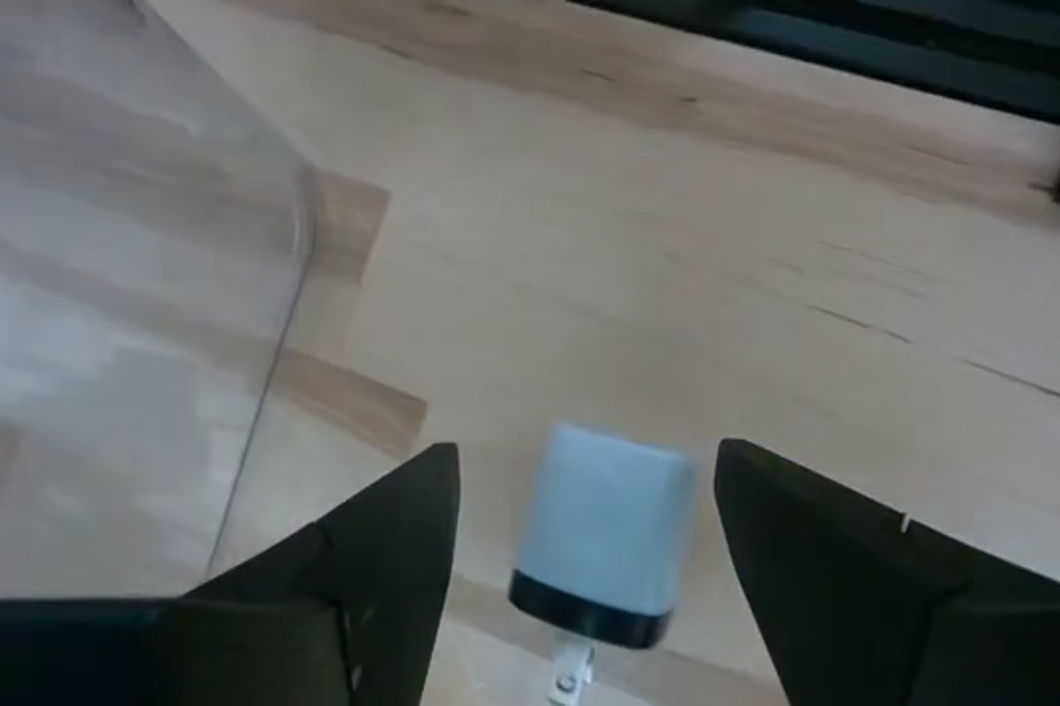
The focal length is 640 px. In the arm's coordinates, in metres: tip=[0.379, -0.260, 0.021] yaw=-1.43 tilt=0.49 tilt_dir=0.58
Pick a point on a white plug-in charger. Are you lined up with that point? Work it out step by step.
White plug-in charger: pixel (603, 534)
Going straight down, the gripper lands at: (600, 467)
Error right in the image ≈ 0.000 m
Error up in the image ≈ -0.011 m
Image right, in the arm's axes = (cos(yaw), sin(yaw)) = (cos(-1.43), sin(-1.43)) = (0.140, -0.990)
Image up, in the arm's axes = (-sin(yaw), cos(yaw)) = (0.990, 0.140)
Move = error right × image right + error up × image up = 0.000 × (0.140, -0.990) + (-0.011) × (0.990, 0.140) = (-0.011, -0.002) m
New position = tip + move = (0.379, -0.260) + (-0.011, -0.002) = (0.368, -0.262) m
Length of the move = √((-0.011)² + (-0.002)²) = 0.011 m
Lined up (within 0.02 m)? 0.011 < 0.02, so yes
